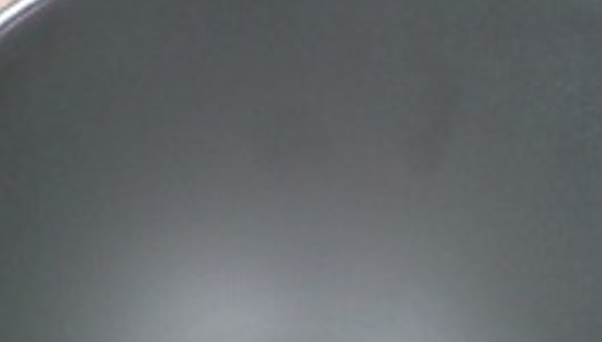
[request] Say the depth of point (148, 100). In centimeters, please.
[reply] ~9.2 centimetres
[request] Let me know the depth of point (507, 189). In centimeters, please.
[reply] ~9.7 centimetres
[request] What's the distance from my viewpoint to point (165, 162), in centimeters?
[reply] ~9.7 centimetres
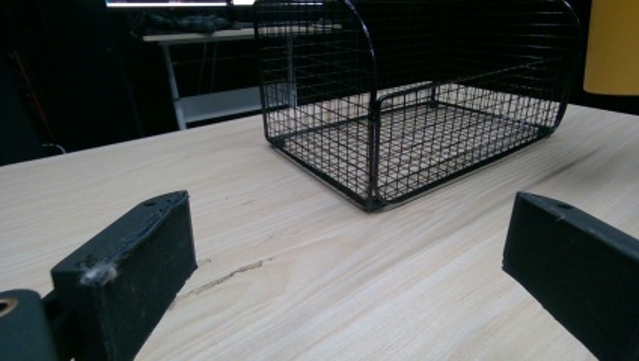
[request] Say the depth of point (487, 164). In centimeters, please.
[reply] ~34.9 centimetres
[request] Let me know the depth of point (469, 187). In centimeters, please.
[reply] ~31.7 centimetres
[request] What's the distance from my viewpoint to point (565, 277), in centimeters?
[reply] ~6.5 centimetres
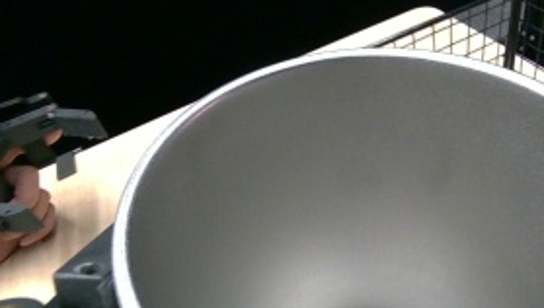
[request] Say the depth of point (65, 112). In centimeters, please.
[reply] ~37.6 centimetres
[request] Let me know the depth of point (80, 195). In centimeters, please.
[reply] ~48.4 centimetres
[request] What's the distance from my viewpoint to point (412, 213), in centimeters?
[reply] ~9.9 centimetres
